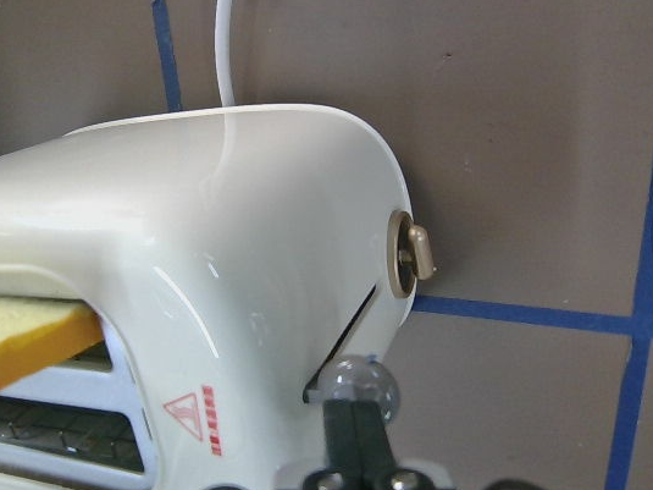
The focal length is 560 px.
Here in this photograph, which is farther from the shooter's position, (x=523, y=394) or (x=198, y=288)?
(x=523, y=394)

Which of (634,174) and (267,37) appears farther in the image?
(267,37)

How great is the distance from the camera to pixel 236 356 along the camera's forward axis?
0.155 meters

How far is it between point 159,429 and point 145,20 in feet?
0.737

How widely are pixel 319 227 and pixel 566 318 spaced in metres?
0.156

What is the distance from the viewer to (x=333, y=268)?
19.6cm

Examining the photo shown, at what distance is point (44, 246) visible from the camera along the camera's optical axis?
6.39 inches

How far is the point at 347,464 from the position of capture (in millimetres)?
124

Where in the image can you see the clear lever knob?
[361,381]

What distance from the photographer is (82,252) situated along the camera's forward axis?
0.158 metres

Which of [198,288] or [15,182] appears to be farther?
[15,182]

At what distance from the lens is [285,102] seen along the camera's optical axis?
291 millimetres

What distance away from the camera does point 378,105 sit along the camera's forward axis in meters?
0.275

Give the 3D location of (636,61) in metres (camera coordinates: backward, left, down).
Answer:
(-0.230, -0.127, -0.075)

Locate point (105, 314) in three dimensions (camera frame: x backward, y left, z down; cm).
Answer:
(-16.2, 6.4, 2.0)

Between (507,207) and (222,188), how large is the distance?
0.502 ft

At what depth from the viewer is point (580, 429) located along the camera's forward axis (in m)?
0.305

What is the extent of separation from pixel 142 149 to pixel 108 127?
0.098 m
